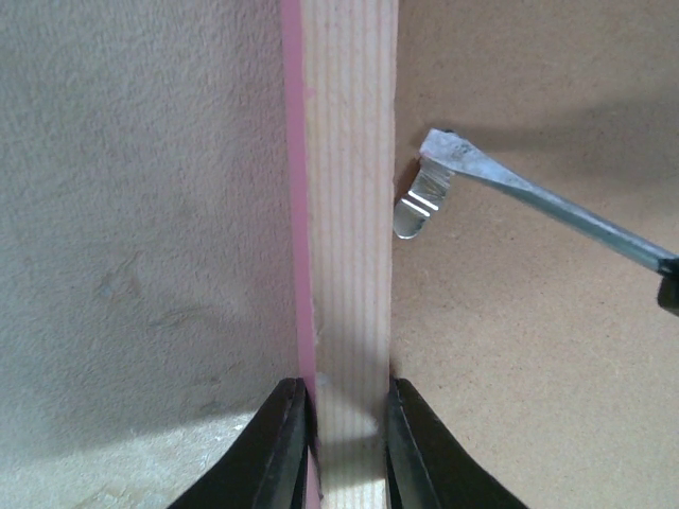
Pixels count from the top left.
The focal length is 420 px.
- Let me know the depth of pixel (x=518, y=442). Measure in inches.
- About 4.5 in from the camera.
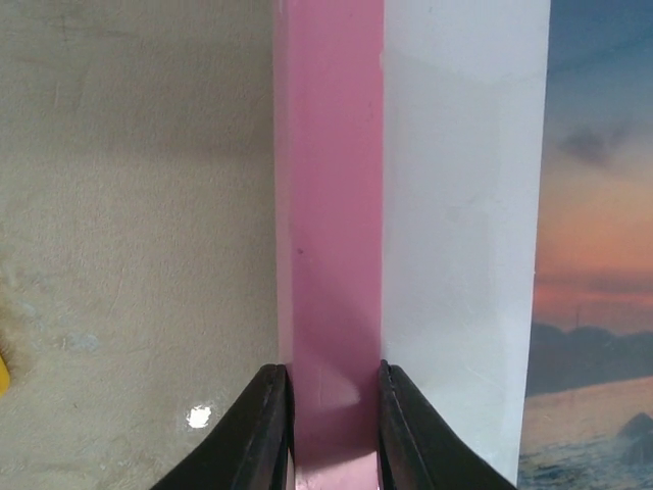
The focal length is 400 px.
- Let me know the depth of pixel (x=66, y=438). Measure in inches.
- About 7.2 in from the camera.
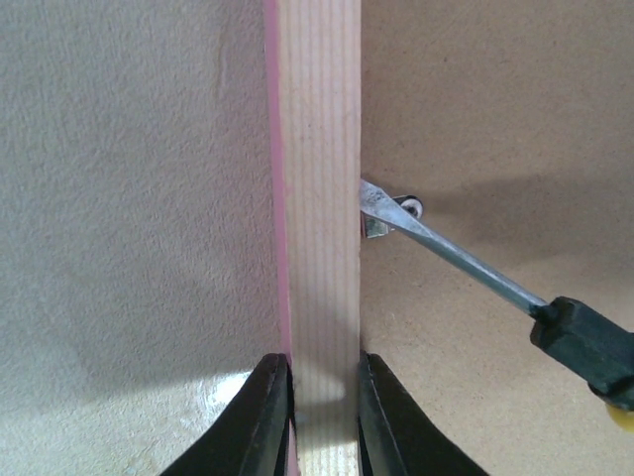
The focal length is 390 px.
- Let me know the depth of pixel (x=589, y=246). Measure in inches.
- About 4.1 in from the camera.
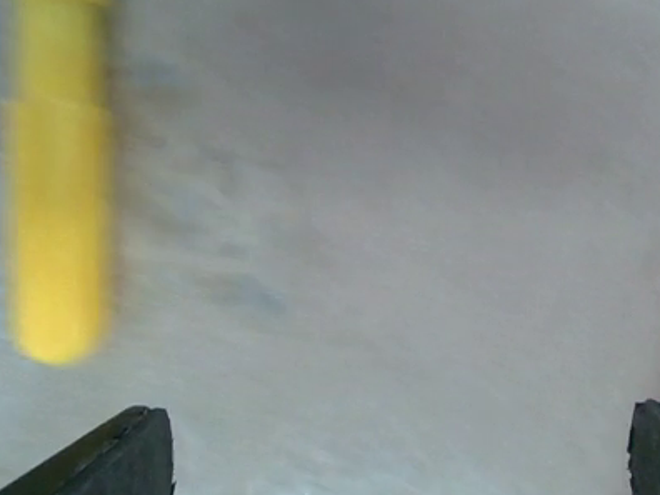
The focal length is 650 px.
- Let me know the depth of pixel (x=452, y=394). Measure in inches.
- About 6.4 in from the camera.
